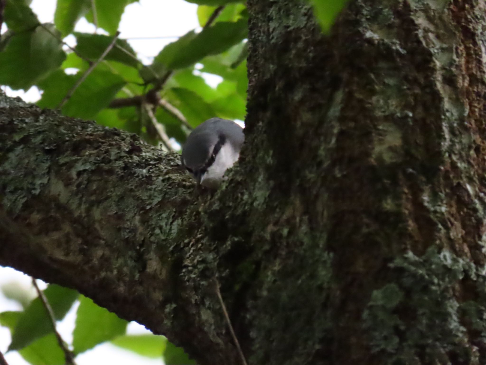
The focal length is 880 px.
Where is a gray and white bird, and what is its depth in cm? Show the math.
Pixel: (212, 150)
Opposite edges: (196, 180), (230, 120)
Size in the image = sqrt((230 - 196)**2 + (180 - 120)**2) = 69 px
Real size ~ 4.5 cm
Distance = focal length * real size / size in the image = 880 * 4.5 / 69 = 57.4 cm
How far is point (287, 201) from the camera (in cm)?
37.4
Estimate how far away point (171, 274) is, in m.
0.395
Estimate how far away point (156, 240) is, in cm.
40.5
